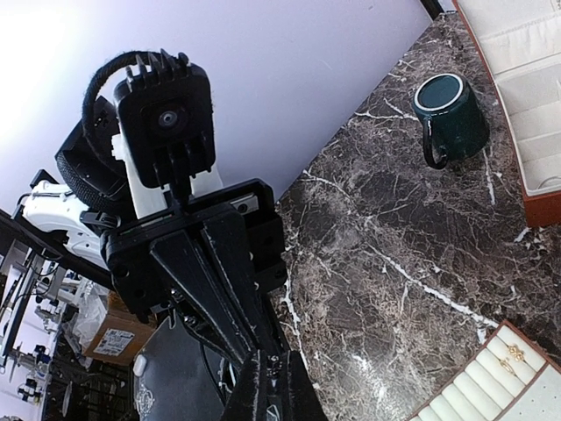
[request] How much distance separates the camera from point x=46, y=90? (Unit: m) Round it. Answer in a sentence.
[reply] The distance from the camera to point x=46, y=90 comes out to 0.43 metres.
[request] Point x=390, y=54 vs point x=405, y=263, which is nearer the lens? Answer in a sentence.
[reply] Of point x=405, y=263 and point x=390, y=54, the one nearer the lens is point x=405, y=263.
[request] So how far away from us is point x=301, y=10 in this picture? (Unit: m) Round it. Answer in a sentence.
[reply] Judging by eye, point x=301, y=10 is 0.51 metres from the camera.
[request] depth of point x=236, y=252
(Unit: m) Round it. Answer in a sentence.
[reply] The distance from the camera to point x=236, y=252 comes out to 0.13 metres.
[request] Where along the depth axis is point x=308, y=125, counting from the camera? (Unit: m) Round it. Answer in a sentence.
[reply] Measured from the camera, point x=308, y=125 is 0.62 metres away.
